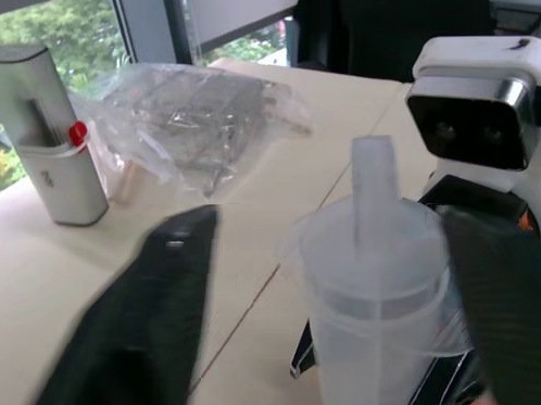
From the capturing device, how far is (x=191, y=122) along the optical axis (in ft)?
1.537

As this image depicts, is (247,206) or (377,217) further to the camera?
(247,206)

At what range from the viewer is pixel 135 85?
0.492 metres

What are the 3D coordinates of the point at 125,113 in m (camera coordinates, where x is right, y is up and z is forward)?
(-0.129, 0.080, 0.386)

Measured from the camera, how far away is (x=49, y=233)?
44.8 cm

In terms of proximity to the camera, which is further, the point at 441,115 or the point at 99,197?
the point at 99,197

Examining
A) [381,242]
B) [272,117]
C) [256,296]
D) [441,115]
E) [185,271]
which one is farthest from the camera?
[272,117]

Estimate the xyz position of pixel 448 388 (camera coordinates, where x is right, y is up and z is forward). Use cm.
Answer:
(4.8, -5.0, 11.5)

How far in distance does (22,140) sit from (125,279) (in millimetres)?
412

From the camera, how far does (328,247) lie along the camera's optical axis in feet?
0.340

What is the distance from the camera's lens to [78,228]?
18.08 inches

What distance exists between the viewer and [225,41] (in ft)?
3.733

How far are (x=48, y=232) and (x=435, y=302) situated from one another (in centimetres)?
43.7

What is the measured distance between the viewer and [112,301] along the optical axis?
0.072m

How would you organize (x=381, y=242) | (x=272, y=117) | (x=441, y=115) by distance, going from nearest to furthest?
(x=381, y=242) → (x=441, y=115) → (x=272, y=117)

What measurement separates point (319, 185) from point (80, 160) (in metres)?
0.248

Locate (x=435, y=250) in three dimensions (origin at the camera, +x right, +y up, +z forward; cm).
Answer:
(4.0, -1.2, 10.3)

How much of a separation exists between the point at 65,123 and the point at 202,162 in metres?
0.136

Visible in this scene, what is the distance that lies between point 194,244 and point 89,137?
394mm

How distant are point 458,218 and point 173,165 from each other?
34.1 cm

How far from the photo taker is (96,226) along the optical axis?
1.511 ft

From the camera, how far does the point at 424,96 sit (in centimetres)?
14.6

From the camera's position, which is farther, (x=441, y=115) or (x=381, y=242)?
(x=441, y=115)
